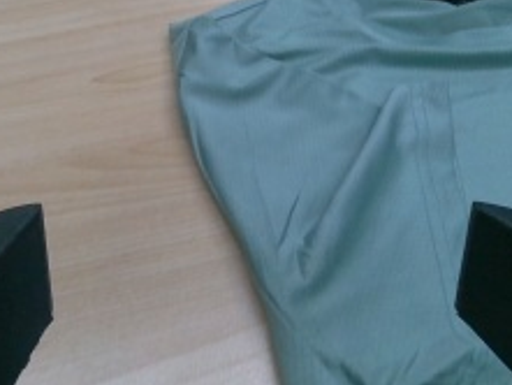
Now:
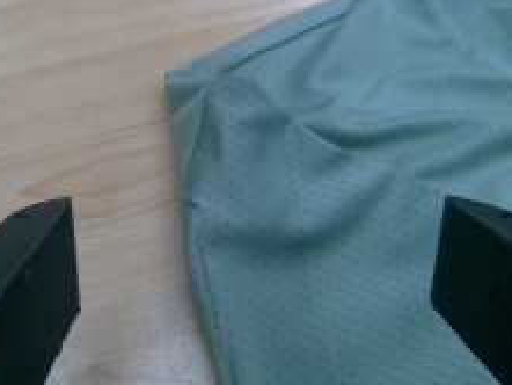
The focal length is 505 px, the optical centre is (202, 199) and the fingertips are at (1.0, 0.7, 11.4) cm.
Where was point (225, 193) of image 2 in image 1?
[197, 69]
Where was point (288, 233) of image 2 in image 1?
[227, 87]
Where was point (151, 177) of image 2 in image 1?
[160, 74]
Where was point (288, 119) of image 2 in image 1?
[230, 38]
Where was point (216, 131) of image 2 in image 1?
[194, 42]
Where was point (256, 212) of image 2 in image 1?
[212, 78]
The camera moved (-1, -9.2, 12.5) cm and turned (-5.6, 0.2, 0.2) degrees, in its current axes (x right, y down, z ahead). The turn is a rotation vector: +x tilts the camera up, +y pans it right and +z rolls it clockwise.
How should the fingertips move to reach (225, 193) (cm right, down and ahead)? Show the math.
Match in image 1: (197, 69)
Lens distortion: small
Corrected for the turn = (197, 69) rotated by (5.6, -0.2, -0.2) degrees = (194, 15)
Parallax in y = 15 - 193 = -178 px
Pixels from centre = 15 - 199 = -184 px
Depth = (focal length · move down - pixels from centre · move ahead) / parallax = (505 · (-9.2) - (-184) · 12.5) / (-178) = (-4646 - (-2300)) / (-178) = -2346 / (-178) = 13.2 cm
Right of the camera = (x - centre x) · depth / focal length = (225 - 202) · 13.2 / 505 = 0.6 cm
Down from the camera = (y - centre y) · depth / focal length = (193 - 199) · 13.2 / 505 = -0.2 cm
From the fingertips = (right, down, depth) - fingertips = (0.6, -0.2, 13.2) - (1.0, 0.7, 11.4) = (-0.4, -0.9, 1.8) cm
Between the fingers? no
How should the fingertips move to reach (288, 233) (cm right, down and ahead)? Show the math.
Match in image 1: (227, 87)
Lens distortion: small
Corrected for the turn = (227, 87) rotated by (5.6, -0.2, -0.2) degrees = (225, 34)
Parallax in y = 34 - 233 = -199 px
Pixels from centre = 34 - 199 = -165 px
Depth = (focal length · move down - pixels from centre · move ahead) / parallax = (505 · (-9.2) - (-165) · 12.5) / (-199) = (-4646 - (-2062.5)) / (-199) = -2583.5 / (-199) = 13.0 cm
Right of the camera = (x - centre x) · depth / focal length = (288 - 202) · 13.0 / 505 = 2.2 cm
Down from the camera = (y - centre y) · depth / focal length = (233 - 199) · 13.0 / 505 = 0.9 cm
From the fingertips = (right, down, depth) - fingertips = (2.2, 0.9, 13.0) - (1.0, 0.7, 11.4) = (1.2, 0.2, 1.6) cm
Between the fingers? no
